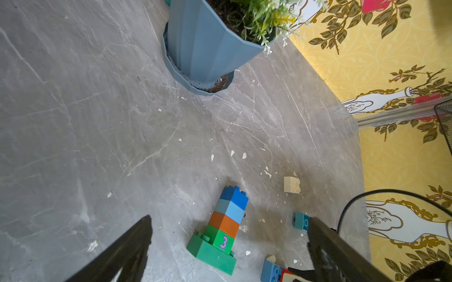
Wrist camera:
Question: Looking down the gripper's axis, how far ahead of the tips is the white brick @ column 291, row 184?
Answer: 20.3 centimetres

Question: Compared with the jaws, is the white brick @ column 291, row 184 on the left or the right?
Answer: right

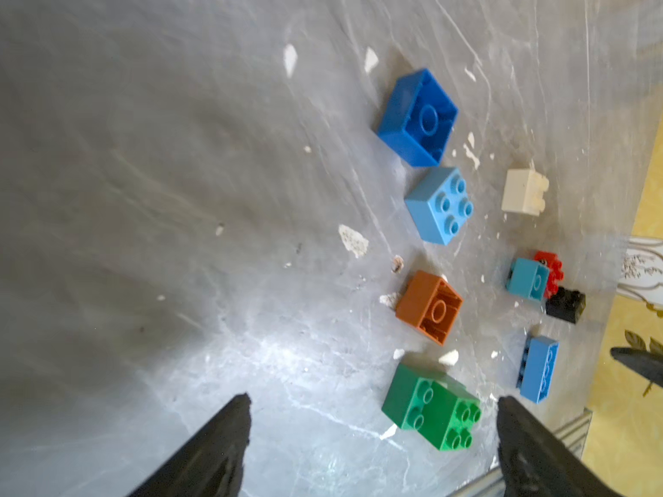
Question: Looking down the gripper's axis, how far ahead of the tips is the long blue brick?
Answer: 15.9 centimetres

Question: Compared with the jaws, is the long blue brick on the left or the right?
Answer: right

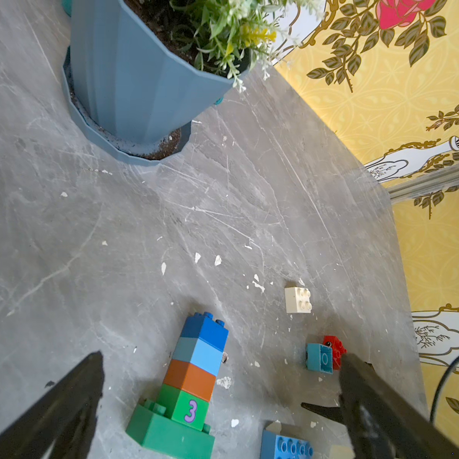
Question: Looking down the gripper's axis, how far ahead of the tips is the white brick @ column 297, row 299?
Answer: 20.6 centimetres

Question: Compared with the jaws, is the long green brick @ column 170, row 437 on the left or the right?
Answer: left

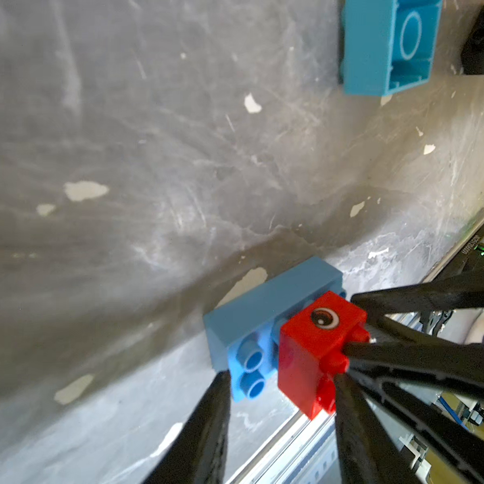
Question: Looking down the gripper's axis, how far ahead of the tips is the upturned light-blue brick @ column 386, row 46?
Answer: 4.5 centimetres

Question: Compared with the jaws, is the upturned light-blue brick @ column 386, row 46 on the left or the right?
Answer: right

